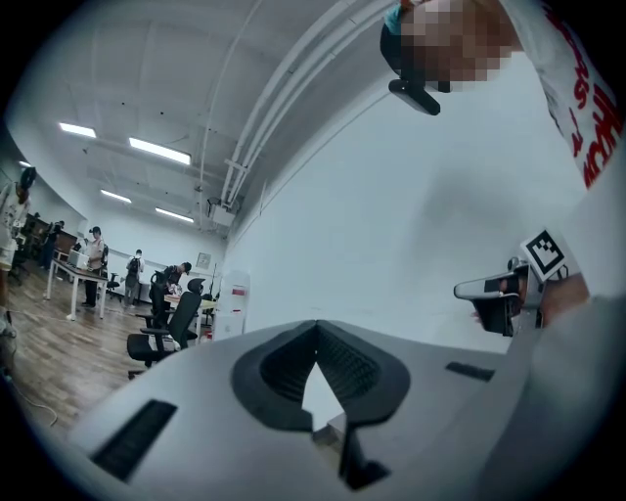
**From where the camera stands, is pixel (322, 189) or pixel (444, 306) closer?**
It looks like pixel (444, 306) is nearer.

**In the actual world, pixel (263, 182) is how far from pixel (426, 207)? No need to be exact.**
Looks like 2.42 metres.

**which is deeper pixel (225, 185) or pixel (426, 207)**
Pixel (225, 185), it's more distant.

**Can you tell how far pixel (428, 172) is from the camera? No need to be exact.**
Depth: 0.36 metres.

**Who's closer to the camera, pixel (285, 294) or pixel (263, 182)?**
That would be pixel (285, 294).

